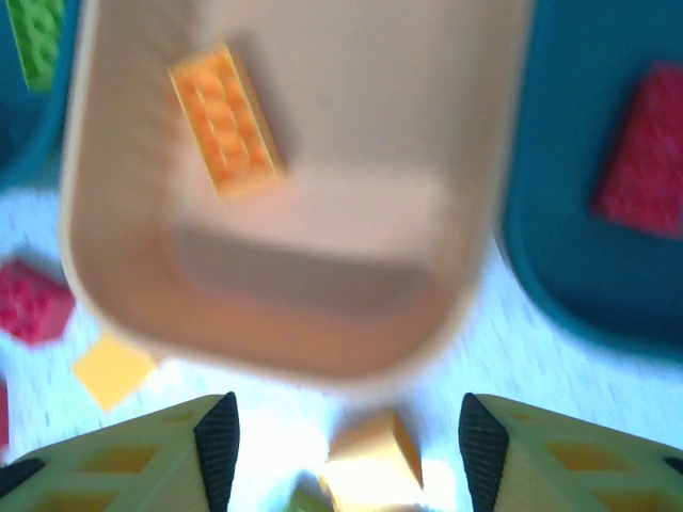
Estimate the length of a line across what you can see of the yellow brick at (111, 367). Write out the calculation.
True size ≈ 3.1 cm
Opposite edges: (90, 348), (136, 391)
Size in pixels = √((136 - 90)² + (391 - 348)²) = 63 px
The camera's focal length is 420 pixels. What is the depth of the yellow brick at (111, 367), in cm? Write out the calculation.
Distance from the camera = focal length · true size / size in pixels = 420 · 3.1 / 63 = 20.7 cm
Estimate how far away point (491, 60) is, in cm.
17.5
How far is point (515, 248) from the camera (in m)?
0.137
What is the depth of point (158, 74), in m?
0.194
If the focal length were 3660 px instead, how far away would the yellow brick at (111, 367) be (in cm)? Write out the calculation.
Distance from the camera = focal length · true size / size in pixels = 3660 · 3.1 / 63 = 180.1 cm
